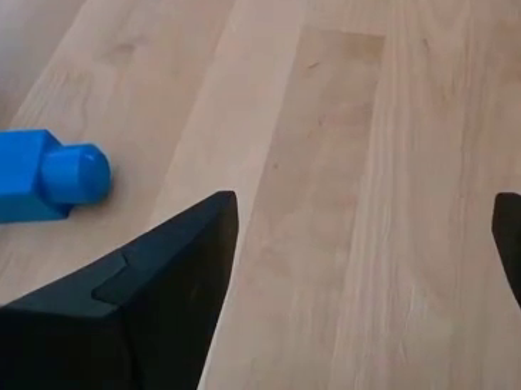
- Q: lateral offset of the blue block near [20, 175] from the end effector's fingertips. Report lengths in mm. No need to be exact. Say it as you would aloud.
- Left: one hundred thirty-seven millimetres
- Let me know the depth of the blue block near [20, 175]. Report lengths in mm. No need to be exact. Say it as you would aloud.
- One hundred ninety-two millimetres
